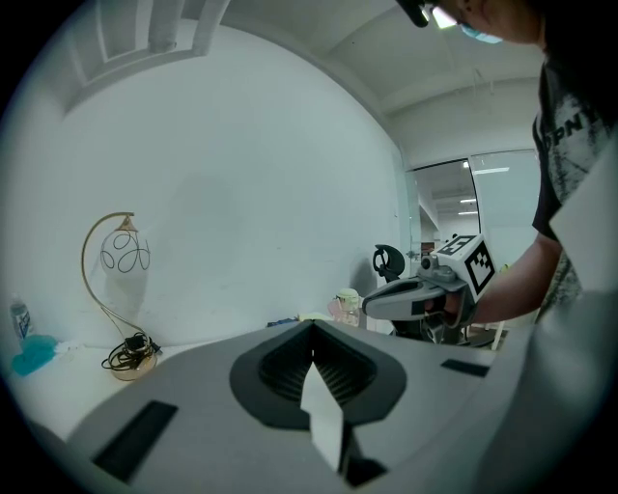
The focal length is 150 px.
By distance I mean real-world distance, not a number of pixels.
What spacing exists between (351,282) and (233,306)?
0.647 meters

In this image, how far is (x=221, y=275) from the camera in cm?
43.0

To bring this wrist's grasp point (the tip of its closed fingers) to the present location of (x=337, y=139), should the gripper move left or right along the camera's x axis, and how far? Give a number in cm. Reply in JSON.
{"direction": "right", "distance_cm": 16.5}

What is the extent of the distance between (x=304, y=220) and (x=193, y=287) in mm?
490

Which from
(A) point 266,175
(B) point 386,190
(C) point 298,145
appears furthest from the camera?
(B) point 386,190

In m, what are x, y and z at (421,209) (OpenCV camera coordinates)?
(2.870, -0.963, 3.153)

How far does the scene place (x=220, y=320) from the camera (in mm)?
420

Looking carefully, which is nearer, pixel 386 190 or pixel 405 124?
pixel 386 190

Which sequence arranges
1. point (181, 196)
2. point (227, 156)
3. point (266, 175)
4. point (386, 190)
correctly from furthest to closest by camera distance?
point (386, 190)
point (266, 175)
point (227, 156)
point (181, 196)

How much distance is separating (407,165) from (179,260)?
2573mm

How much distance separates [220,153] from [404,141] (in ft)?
8.715

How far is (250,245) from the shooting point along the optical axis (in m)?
0.492

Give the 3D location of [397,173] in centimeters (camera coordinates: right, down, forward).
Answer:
(101.4, -86.0, 143.5)

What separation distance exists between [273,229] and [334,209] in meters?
0.365

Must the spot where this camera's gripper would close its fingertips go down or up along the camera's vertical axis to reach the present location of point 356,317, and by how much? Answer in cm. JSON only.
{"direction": "down", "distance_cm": 15.9}

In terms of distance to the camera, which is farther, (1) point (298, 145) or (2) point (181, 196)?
(1) point (298, 145)

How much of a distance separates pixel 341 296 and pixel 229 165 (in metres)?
0.573

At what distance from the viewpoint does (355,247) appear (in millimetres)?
873

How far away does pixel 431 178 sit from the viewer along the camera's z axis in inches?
127.91

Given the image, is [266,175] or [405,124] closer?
[266,175]

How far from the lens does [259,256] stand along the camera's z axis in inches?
20.11

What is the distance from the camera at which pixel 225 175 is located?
0.427m

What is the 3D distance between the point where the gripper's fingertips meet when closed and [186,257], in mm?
458

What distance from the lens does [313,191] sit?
0.662 m

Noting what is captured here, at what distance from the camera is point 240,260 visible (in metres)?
0.471

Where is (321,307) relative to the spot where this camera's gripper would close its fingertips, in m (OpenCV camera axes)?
(0.048, 0.249, 0.587)

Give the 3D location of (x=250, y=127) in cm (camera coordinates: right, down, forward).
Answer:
(-23.7, -47.9, 46.3)
